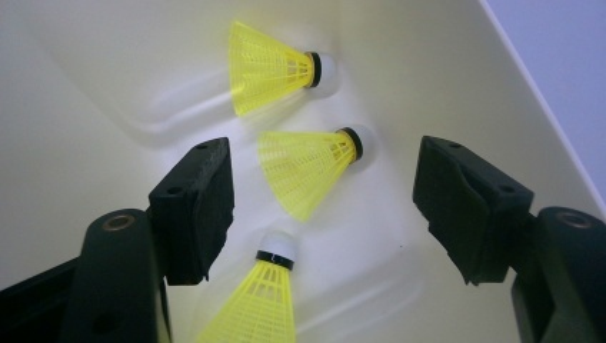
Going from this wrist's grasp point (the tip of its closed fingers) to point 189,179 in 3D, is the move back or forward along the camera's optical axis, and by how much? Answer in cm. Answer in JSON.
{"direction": "back", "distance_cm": 3.0}

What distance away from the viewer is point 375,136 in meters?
0.24

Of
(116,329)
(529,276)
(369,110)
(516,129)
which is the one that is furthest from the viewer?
(369,110)

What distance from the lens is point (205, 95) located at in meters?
0.25

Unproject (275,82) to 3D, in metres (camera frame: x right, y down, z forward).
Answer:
(-0.020, -0.062, 0.216)

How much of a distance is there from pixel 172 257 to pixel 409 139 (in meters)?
0.16

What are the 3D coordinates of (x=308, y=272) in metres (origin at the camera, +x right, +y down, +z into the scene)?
(0.004, 0.075, 0.230)

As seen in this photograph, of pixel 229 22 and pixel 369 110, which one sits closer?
pixel 229 22

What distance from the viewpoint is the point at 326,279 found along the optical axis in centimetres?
23.0

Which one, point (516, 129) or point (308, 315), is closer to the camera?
point (516, 129)

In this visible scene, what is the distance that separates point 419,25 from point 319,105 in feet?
0.39

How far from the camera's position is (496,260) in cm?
7.8

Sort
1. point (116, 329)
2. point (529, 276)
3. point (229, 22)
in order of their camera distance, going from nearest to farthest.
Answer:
point (116, 329) → point (529, 276) → point (229, 22)

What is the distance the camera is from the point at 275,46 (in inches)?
8.38

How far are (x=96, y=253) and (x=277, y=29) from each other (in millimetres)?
216

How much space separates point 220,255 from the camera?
23.1cm

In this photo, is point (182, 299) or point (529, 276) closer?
point (529, 276)

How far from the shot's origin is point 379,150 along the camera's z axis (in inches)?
9.39

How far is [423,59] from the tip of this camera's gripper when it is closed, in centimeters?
8.4

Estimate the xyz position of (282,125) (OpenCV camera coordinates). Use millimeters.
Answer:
(-17, -38, 249)

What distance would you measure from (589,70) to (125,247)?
363 millimetres

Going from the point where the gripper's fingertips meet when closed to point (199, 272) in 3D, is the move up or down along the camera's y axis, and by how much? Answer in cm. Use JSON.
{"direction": "down", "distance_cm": 2.4}

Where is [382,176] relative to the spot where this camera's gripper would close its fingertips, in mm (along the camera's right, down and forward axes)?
(51, 2, 128)

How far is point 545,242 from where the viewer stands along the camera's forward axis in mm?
65

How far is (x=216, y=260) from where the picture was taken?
0.23 metres

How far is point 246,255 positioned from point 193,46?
0.16 m

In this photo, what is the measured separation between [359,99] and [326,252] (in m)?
0.12
